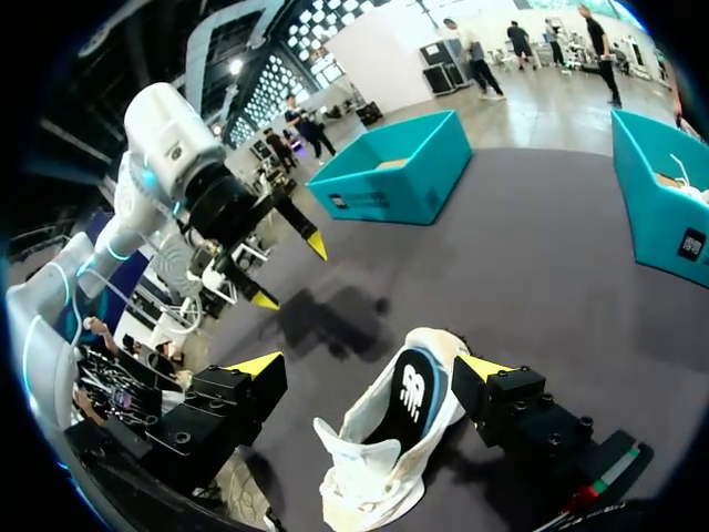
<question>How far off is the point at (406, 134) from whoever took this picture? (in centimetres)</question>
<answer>61.2 centimetres</answer>
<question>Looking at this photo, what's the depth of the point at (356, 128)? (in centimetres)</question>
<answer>504.6 centimetres</answer>
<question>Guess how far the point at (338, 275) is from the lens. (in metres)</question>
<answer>0.521 metres</answer>
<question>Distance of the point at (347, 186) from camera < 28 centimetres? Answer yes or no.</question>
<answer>no</answer>
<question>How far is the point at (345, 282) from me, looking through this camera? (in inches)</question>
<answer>19.4 inches</answer>
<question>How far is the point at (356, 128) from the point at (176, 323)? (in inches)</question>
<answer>227.0 inches</answer>
